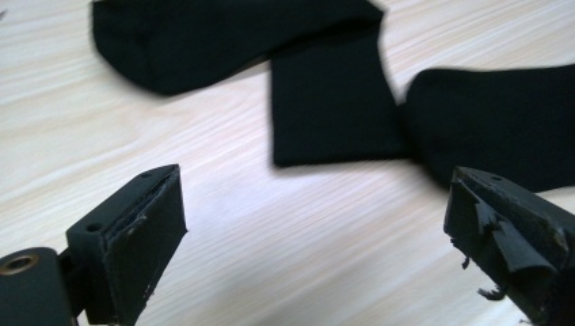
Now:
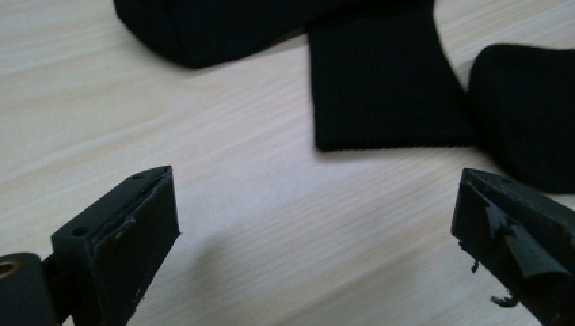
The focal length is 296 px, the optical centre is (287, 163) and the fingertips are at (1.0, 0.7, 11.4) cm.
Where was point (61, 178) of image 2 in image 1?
[47, 200]
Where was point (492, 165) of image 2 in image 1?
[426, 175]
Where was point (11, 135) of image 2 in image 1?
[0, 162]
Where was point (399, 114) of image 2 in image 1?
[345, 133]
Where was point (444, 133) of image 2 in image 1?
[383, 149]
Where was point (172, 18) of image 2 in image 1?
[147, 49]
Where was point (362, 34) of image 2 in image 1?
[317, 60]
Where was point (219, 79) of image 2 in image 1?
[189, 105]
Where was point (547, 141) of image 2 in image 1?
[470, 153]
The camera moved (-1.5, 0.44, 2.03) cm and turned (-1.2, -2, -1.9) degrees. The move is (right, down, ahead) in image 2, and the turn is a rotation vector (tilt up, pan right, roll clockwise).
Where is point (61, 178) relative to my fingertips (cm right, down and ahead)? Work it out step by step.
Same point in image 1: (47, 200)
Lens distortion: small
Corrected for the turn = (47, 200) rotated by (1.2, 2, 1.9) degrees = (63, 185)
Shift in y = 185 − 178 = 7 px, too small to triangulate
Depth ≈ 12.7 cm
Right of the camera = (x − centre x) × depth ÷ focal length = (61 − 287) × 12.7 ÷ 296 = -9.7 cm
Down from the camera = (y − centre y) × depth ÷ focal length = (178 − 163) × 12.7 ÷ 296 = 0.6 cm
From the fingertips = (right, down, depth) − fingertips = (-9.7, 0.6, 12.7) − (1.0, 0.7, 11.4) = (-10.7, -0.1, 1.3) cm
Between the fingers? no
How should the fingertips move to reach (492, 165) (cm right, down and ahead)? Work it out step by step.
Same point in image 1: (426, 175)
Lens distortion: small
Corrected for the turn = (426, 175) rotated by (1.2, 2, 1.9) degrees = (438, 174)
Shift in x = 438 − 492 = -54 px
Pixels from centre = 438 − 287 = 151 px
Depth = (focal length × move right − pixels from centre × move ahead) ÷ shift = (296 × (-1.5) − 151 × 2.03) ÷ (-54) = (-444 − 306.53) ÷ (-54) = -750.53 ÷ (-54) = 13.9 cm
Right of the camera ≈ 9.8 cm
Down from the camera ≈ 0.1 cm
From the fingertips = (right, down, depth) − fingertips = (9.8, 0.1, 13.9) − (1.0, 0.7, 11.4) = (8.8, -0.6, 2.5) cm
Between the fingers? no
